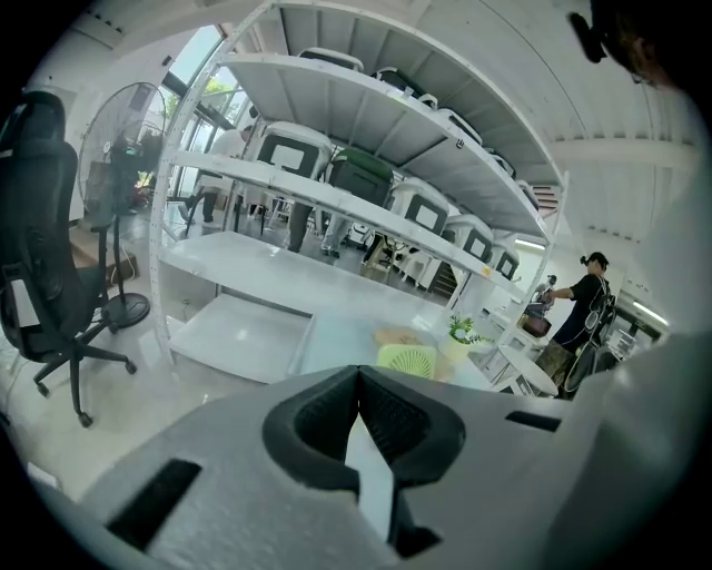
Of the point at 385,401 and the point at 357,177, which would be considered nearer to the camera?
the point at 385,401

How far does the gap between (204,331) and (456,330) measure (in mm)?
1246

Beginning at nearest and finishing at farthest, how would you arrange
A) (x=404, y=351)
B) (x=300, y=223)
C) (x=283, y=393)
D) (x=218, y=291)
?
(x=283, y=393), (x=404, y=351), (x=218, y=291), (x=300, y=223)

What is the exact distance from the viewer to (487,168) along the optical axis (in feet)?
1.683

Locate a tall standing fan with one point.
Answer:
(117, 157)

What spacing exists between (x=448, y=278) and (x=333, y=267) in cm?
349.4

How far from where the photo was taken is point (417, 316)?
2.875ft

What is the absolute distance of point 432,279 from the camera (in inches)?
137.42

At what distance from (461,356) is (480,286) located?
1102 mm

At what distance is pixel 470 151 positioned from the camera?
1.567ft

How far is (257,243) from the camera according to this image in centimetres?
100.2

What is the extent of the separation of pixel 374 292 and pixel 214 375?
0.994m

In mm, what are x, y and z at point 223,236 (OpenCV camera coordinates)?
(-812, -287, 851)

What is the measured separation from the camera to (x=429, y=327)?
0.787 m

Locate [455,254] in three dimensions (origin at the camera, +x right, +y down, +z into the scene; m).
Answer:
(0.398, -0.115, 0.602)

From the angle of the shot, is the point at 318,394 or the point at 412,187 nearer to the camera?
the point at 318,394

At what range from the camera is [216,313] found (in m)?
0.906

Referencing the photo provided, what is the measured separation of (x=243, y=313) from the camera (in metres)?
1.026
